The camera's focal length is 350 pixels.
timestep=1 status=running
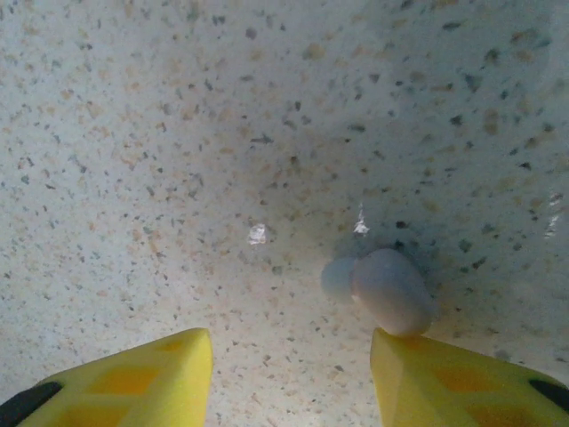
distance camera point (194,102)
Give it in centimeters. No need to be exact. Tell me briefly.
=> About 8 centimetres.
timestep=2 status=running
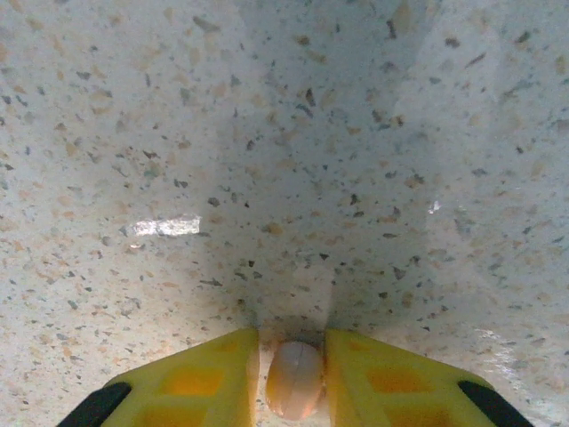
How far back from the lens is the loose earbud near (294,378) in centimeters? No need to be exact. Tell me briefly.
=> It's about 9 centimetres away.
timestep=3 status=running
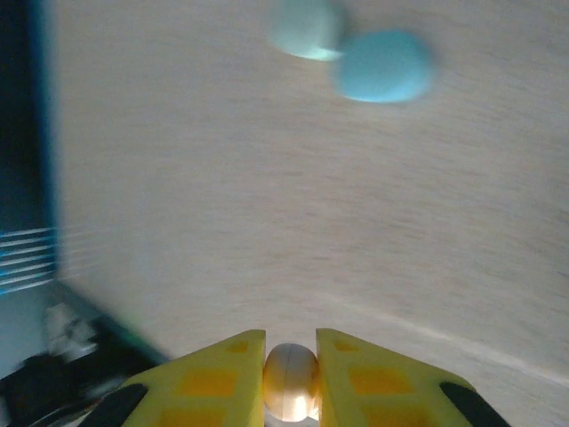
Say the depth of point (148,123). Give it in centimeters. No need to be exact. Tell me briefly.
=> Point (148,123) sits about 42 centimetres away.
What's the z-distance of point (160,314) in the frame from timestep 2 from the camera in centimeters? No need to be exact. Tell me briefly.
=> Approximately 9 centimetres.
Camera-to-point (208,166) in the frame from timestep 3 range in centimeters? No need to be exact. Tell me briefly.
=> That's 36 centimetres.
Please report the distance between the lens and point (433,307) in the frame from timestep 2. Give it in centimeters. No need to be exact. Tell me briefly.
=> Roughly 8 centimetres from the viewpoint.
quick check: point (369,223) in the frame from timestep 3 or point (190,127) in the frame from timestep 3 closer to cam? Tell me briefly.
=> I'd say point (369,223) in the frame from timestep 3.
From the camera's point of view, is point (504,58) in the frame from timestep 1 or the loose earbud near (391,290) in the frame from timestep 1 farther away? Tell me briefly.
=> The loose earbud near (391,290) in the frame from timestep 1 is deeper.
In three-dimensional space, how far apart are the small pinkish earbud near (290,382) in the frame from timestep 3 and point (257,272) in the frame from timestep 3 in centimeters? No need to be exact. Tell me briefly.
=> roughly 25 centimetres
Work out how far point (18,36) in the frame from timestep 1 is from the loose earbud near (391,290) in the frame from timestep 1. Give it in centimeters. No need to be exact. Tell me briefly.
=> Just about 12 centimetres.
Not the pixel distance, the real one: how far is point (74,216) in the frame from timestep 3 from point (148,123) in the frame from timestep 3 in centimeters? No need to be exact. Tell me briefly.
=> Roughly 29 centimetres.
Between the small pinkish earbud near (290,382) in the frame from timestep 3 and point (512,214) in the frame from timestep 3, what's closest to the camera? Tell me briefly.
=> The closer one is the small pinkish earbud near (290,382) in the frame from timestep 3.
